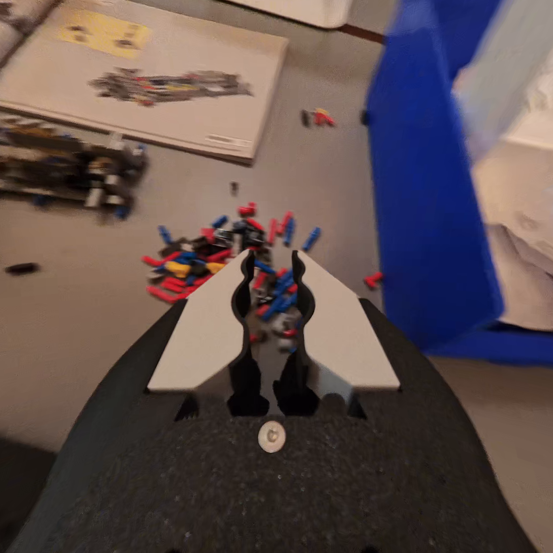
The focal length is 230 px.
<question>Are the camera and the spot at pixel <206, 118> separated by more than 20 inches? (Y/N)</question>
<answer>N</answer>
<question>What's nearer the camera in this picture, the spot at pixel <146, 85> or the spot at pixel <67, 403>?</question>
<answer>the spot at pixel <67, 403></answer>
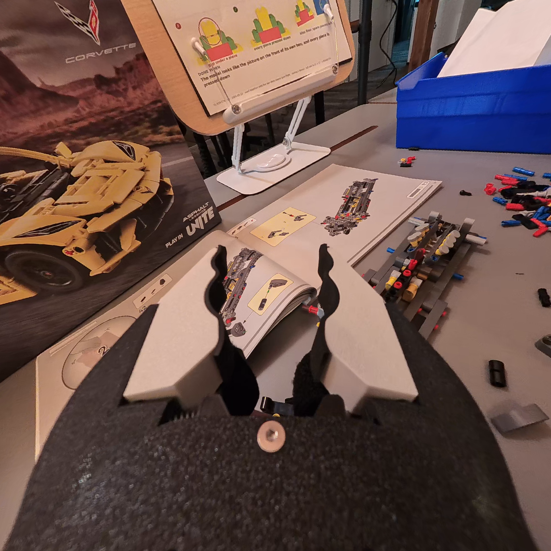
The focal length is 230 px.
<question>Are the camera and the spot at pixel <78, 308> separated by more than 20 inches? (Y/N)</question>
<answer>N</answer>
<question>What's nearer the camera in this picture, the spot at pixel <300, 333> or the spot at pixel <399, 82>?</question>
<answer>the spot at pixel <300, 333></answer>
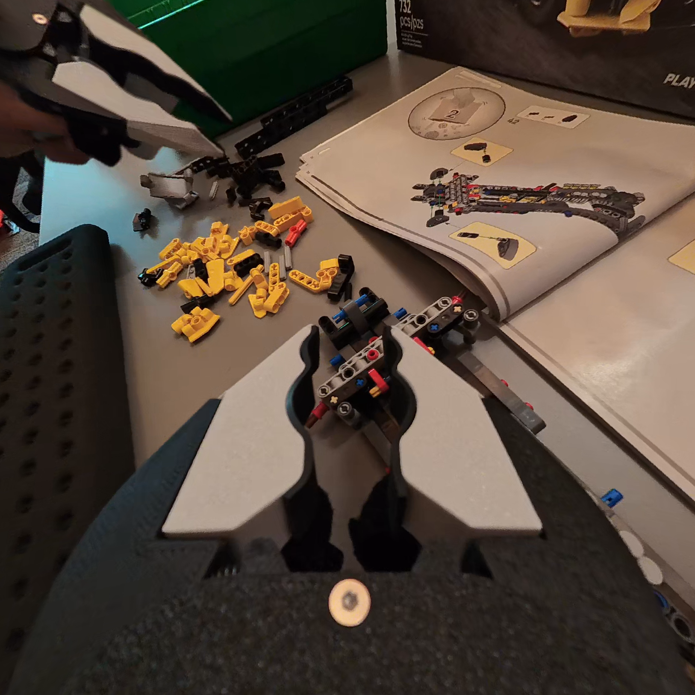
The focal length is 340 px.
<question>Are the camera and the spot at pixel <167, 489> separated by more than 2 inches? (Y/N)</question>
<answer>Y</answer>
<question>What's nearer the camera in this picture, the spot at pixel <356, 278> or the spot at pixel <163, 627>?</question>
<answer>the spot at pixel <163, 627></answer>
